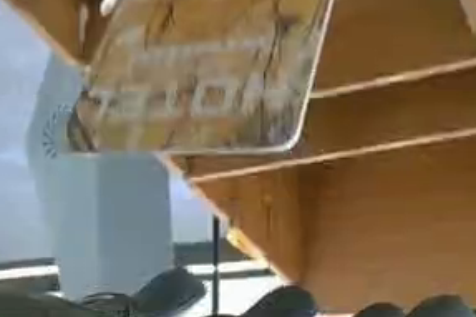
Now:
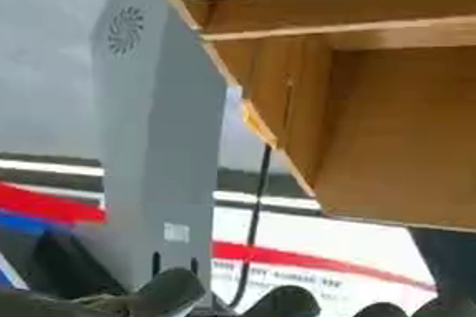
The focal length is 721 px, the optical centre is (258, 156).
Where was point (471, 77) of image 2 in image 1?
[429, 166]
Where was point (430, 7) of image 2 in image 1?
[390, 134]
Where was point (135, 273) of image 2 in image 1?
out of view
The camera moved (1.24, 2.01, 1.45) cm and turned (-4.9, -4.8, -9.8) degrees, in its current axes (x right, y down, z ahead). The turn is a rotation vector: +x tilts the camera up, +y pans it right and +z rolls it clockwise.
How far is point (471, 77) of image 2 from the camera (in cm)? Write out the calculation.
Same point in image 1: (429, 166)
Lens distortion: small
Without the rotation = (429, 166) rotated by (4.9, 4.8, 9.8) degrees = (495, 139)
Disparity in y = 139 - 77 = 62 px
Pixels from centre = 139 - 156 = -17 px
Depth = (focal length * move down - pixels from centre * move ahead) / disparity = (721 * 2.01 - (-17) * 1.45) / 62 = (1449.21 - (-24.65)) / 62 = 1473.86 / 62 = 23.8 cm
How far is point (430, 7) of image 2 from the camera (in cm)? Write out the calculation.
Same point in image 1: (390, 134)
Lens distortion: small
Without the rotation = (390, 134) rotated by (4.9, 4.8, 9.8) degrees = (461, 100)
Disparity in y = 100 - 7 = 93 px
Pixels from centre = 100 - 156 = -56 px
Depth = (focal length * move down - pixels from centre * move ahead) / disparity = (721 * 2.01 - (-56) * 1.45) / 93 = (1449.21 - (-81.2)) / 93 = 1530.41 / 93 = 16.5 cm
